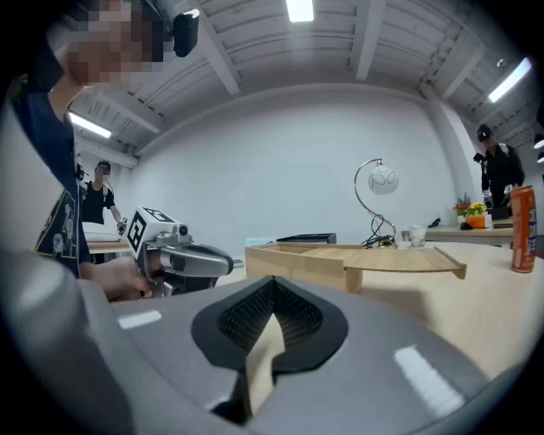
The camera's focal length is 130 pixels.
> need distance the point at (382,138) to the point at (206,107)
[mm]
2527 millimeters
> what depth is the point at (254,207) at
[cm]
128.7 centimeters
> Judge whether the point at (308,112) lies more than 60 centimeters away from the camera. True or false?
true
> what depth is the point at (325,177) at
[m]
1.170 meters
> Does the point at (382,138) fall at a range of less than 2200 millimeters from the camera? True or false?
true
